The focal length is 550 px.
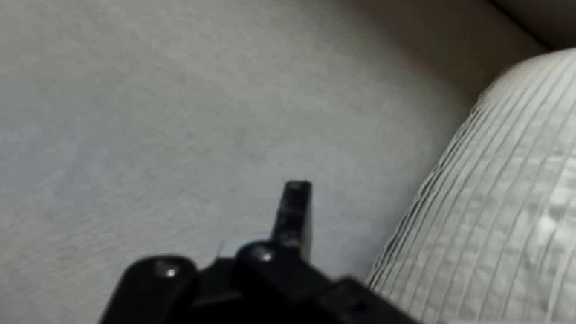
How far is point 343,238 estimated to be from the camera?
1.566 feet

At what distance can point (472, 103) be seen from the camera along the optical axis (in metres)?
0.52

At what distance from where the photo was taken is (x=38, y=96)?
0.49 m

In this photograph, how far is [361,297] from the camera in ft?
0.31

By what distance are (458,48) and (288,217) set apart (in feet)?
1.51

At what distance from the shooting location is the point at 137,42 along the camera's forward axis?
0.51 metres

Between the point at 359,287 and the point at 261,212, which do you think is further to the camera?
the point at 261,212

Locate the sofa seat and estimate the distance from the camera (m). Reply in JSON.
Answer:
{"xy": [125, 111], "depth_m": 0.491}

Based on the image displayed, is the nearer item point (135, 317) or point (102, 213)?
point (135, 317)

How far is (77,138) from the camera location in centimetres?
48.1

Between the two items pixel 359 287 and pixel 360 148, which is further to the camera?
pixel 360 148

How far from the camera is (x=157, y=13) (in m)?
0.52

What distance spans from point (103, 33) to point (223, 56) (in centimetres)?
10.6

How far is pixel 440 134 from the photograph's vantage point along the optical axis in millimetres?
513

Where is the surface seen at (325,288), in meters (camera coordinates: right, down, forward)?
(0.007, 0.023, 0.097)

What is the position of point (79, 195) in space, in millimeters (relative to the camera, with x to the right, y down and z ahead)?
(-169, 27, 467)

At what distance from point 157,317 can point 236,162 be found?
39.2 centimetres

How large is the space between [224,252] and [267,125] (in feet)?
0.40
